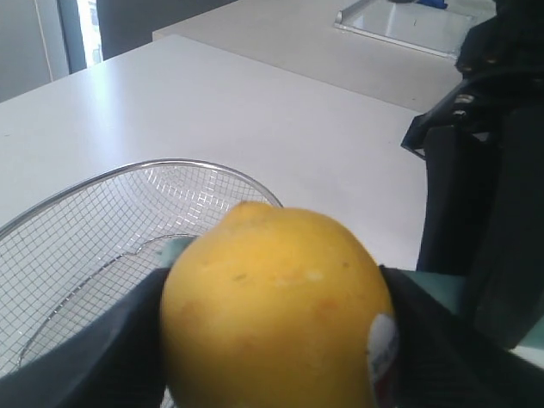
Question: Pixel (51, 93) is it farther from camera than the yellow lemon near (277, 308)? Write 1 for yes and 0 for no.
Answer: 1

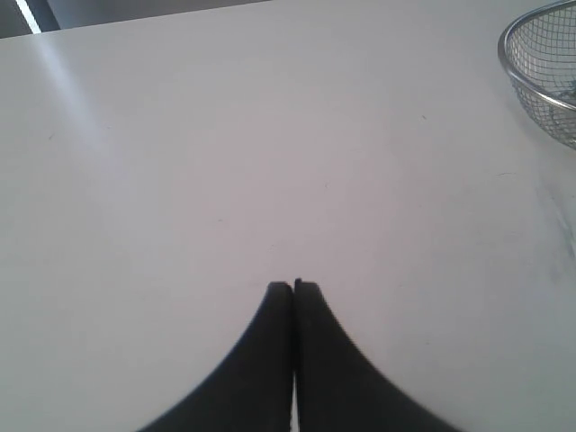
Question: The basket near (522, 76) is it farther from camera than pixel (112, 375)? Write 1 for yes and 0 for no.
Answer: 1

